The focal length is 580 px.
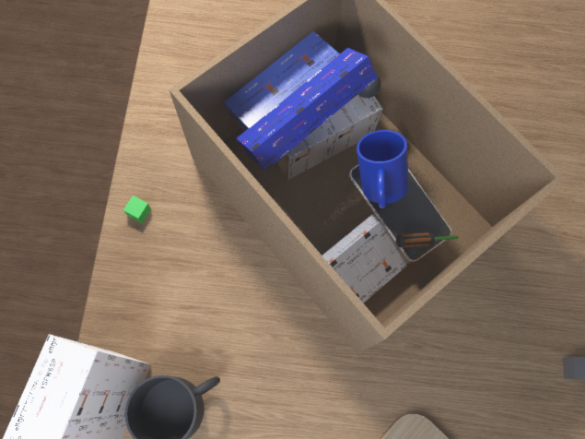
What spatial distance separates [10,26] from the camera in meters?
1.995

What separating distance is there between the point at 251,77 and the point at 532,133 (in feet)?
1.576

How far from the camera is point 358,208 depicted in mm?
921

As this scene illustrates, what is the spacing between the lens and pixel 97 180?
1844 millimetres

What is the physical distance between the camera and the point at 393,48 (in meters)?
0.817

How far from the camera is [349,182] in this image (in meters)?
0.934

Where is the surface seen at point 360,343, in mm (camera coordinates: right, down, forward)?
(92, 166, 785)

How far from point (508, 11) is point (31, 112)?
150.8 cm

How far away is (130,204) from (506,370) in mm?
611

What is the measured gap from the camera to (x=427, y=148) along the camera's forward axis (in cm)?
92.2

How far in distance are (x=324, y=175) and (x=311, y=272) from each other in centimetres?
23.9

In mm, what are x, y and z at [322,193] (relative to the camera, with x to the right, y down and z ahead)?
(48, -42, 927)

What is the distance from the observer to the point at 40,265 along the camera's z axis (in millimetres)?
1760

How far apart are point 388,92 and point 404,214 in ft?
0.668

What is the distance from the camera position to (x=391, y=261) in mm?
855

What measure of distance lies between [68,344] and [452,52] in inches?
30.58

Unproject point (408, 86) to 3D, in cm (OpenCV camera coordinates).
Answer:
(16.9, -19.3, 85.0)

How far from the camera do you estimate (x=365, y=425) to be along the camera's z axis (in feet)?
2.727
